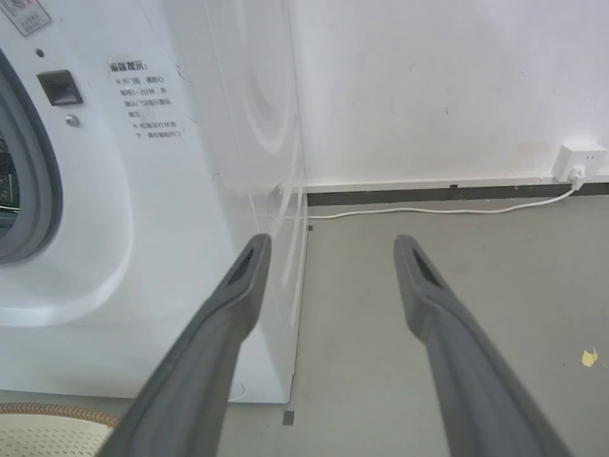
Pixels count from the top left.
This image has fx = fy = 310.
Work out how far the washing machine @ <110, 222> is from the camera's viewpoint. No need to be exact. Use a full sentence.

Relative to the camera, the washing machine @ <110, 222> sits at a depth of 28cm.

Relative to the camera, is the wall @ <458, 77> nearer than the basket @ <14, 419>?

No.

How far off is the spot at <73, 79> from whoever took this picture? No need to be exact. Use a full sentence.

The range from the camera to the spot at <73, 79> is 20cm.

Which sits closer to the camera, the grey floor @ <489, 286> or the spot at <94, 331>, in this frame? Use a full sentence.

Weighing the grey floor @ <489, 286> against the spot at <94, 331> for camera distance, the nearer is the spot at <94, 331>.

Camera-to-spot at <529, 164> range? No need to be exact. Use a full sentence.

The estimated depth of the spot at <529, 164> from the camera is 74cm.

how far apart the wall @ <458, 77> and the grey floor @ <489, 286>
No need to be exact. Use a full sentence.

A straight line from the wall @ <458, 77> to the grey floor @ <489, 286> would be 44cm long.

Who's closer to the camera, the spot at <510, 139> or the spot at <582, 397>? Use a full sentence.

Comparing the spot at <510, 139> with the spot at <582, 397>, the nearer to the camera is the spot at <582, 397>.

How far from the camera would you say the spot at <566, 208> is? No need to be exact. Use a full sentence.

The range from the camera to the spot at <566, 208> is 74cm.

